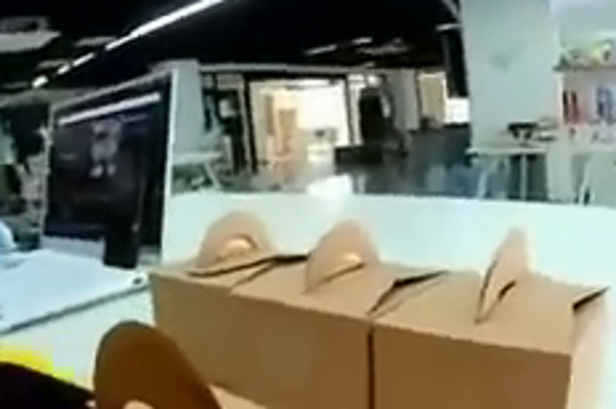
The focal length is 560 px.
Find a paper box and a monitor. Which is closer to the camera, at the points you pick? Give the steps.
Paper box: pixel (484, 375), depth ≈ 21.4 cm
Monitor: pixel (107, 163), depth ≈ 76.7 cm
Comparison: 21.4 < 76.7
Answer: paper box
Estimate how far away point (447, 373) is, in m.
0.228
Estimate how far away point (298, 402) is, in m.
0.303
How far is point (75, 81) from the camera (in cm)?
537.1
